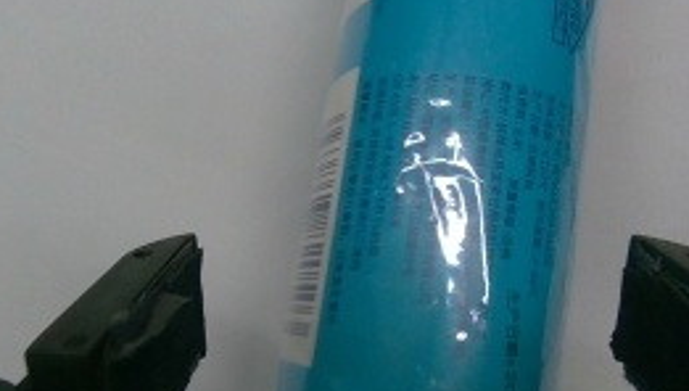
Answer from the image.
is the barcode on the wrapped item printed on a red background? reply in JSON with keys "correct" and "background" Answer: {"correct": false, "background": "white"}
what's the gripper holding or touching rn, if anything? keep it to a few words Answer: Nothing, fingers are open
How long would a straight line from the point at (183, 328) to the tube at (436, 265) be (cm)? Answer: About 4 centimeters.
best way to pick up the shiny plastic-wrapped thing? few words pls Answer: Grip gently across its sides
